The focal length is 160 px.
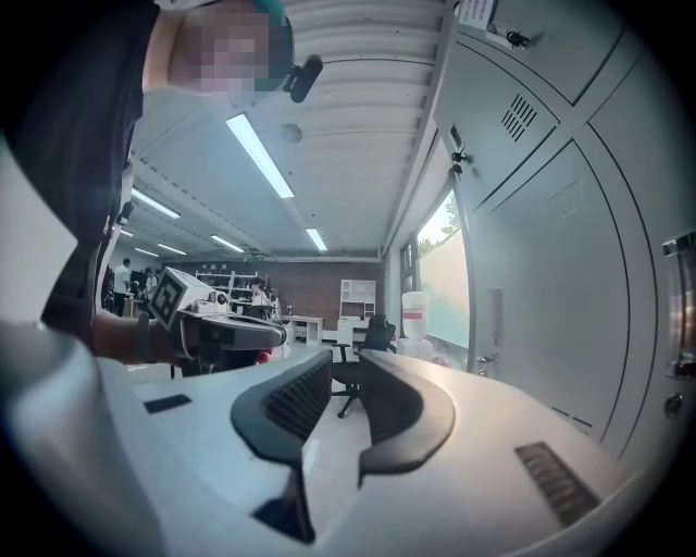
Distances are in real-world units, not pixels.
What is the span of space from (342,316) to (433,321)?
9.591 ft

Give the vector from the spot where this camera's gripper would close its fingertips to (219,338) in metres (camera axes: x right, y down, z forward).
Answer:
(-0.138, 0.021, 0.044)

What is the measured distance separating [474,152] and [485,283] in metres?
0.294

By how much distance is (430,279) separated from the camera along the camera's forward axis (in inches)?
93.06

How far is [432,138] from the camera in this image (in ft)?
3.922

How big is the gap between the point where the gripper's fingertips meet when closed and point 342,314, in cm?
470.9

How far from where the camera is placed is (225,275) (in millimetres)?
4832

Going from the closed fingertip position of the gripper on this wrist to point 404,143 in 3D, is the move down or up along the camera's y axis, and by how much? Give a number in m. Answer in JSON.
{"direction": "up", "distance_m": 1.493}

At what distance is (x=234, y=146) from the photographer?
145.1cm

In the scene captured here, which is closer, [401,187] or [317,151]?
[317,151]

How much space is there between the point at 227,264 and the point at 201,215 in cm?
277.6

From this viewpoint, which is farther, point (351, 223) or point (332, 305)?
point (332, 305)

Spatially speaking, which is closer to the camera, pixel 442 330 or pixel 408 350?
pixel 408 350

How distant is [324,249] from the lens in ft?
14.013

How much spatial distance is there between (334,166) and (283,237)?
109.79 inches

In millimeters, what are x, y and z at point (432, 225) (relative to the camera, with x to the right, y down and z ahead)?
(1300, -730, 2297)

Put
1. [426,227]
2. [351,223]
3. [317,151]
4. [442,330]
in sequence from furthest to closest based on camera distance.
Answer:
[351,223], [426,227], [442,330], [317,151]

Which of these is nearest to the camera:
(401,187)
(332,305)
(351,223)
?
(401,187)

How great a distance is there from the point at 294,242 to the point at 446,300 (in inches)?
155.99

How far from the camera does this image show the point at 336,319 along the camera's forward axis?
15.282 ft

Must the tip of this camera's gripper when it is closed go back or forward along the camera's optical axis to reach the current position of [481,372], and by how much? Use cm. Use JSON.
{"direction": "forward", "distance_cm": 14.4}

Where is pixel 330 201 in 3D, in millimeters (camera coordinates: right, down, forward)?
(-296, -1223, 2660)

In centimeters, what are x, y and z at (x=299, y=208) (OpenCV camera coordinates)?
(-88.8, -120.9, 286.6)

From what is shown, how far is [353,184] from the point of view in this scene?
87.64 inches

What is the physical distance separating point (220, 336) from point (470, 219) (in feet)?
1.674

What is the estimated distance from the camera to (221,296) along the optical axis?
0.203 m

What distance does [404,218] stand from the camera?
8.514ft
